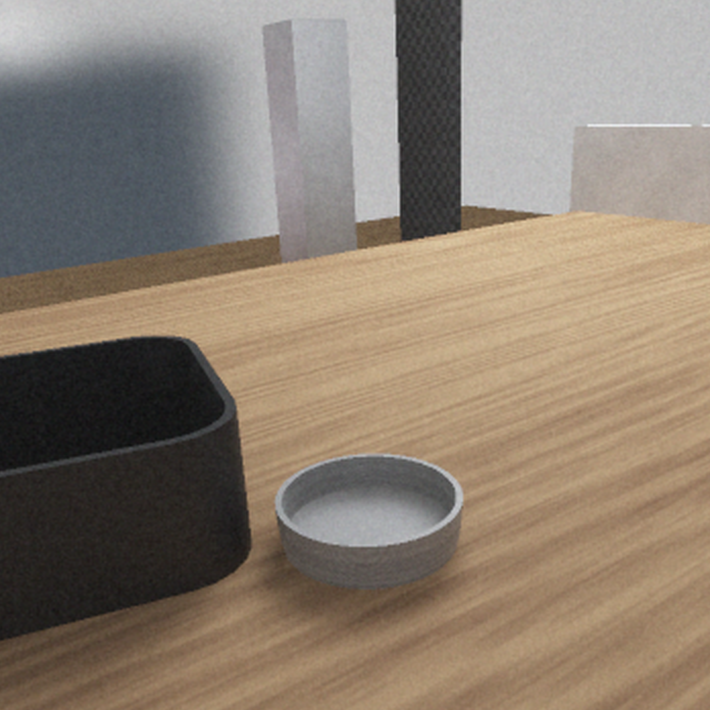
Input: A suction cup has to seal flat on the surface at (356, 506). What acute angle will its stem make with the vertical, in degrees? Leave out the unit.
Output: 0
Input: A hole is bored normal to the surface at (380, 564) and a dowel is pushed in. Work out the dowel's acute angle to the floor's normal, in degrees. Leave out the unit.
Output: 85
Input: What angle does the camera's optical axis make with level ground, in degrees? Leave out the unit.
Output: 18
